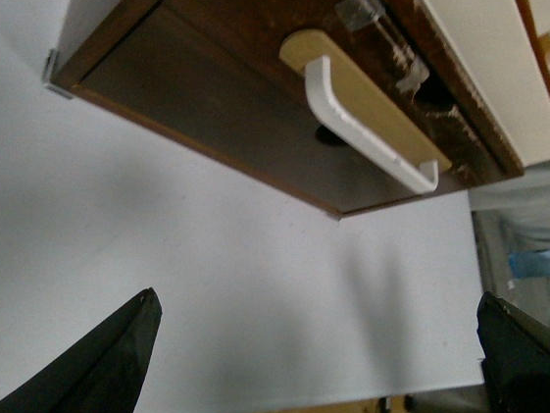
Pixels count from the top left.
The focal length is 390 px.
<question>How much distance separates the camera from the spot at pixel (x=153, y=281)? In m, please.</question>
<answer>about 0.289 meters</answer>
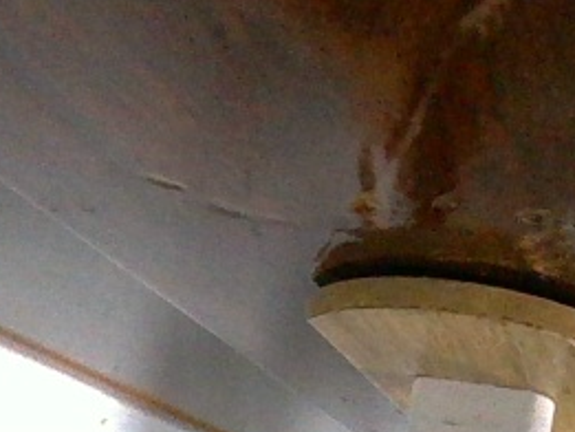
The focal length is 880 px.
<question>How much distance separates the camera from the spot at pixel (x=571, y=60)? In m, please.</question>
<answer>about 0.041 meters</answer>
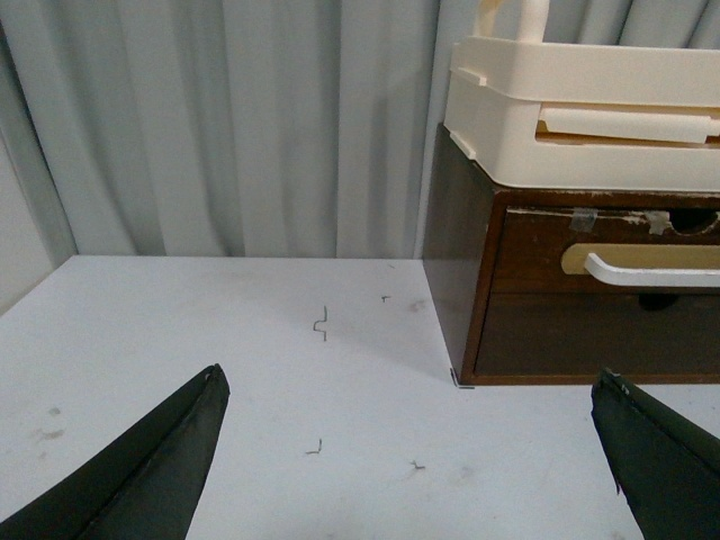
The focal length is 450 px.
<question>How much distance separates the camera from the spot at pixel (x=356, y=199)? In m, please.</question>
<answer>about 0.646 meters</answer>
